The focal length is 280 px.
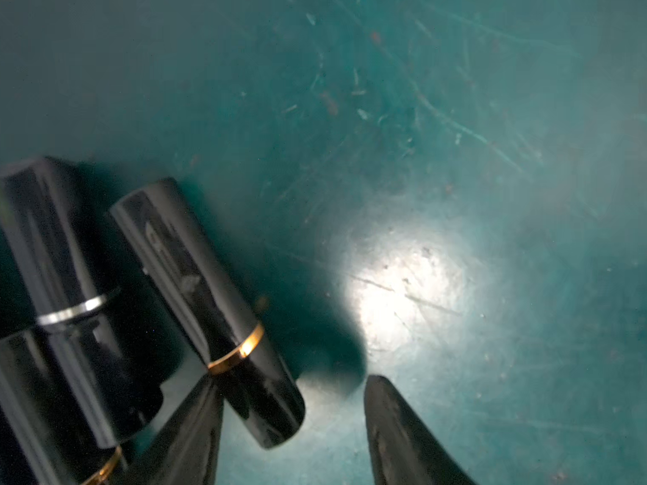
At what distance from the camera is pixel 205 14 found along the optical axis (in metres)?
0.07

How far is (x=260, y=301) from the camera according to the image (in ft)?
0.31

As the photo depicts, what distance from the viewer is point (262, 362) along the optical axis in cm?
8.2

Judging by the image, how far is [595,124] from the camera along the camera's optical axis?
0.10 metres

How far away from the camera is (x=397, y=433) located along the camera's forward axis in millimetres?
71

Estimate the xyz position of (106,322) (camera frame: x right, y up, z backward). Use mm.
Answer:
(-62, -22, -77)

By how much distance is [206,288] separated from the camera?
0.07 metres

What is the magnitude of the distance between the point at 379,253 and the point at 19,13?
0.12m

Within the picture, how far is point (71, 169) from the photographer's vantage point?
0.07 m

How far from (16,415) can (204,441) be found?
0.181 feet

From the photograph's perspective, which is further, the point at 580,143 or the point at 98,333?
the point at 580,143

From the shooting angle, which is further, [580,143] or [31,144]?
[580,143]

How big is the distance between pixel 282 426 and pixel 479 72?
4.56 inches

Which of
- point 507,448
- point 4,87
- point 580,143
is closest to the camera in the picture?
point 4,87

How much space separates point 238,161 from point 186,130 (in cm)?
1.7

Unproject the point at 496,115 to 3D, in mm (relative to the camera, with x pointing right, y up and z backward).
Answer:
(53, 38, -94)

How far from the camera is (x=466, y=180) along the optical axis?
97 millimetres

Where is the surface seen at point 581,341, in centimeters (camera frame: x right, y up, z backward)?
(9.4, -3.4, -11.7)

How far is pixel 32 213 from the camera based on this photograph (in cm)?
6.5

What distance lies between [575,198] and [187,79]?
13.0 cm

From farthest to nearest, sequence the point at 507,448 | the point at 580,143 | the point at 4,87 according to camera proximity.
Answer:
the point at 507,448 → the point at 580,143 → the point at 4,87

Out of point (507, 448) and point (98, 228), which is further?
point (507, 448)

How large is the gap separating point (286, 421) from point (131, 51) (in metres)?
0.11
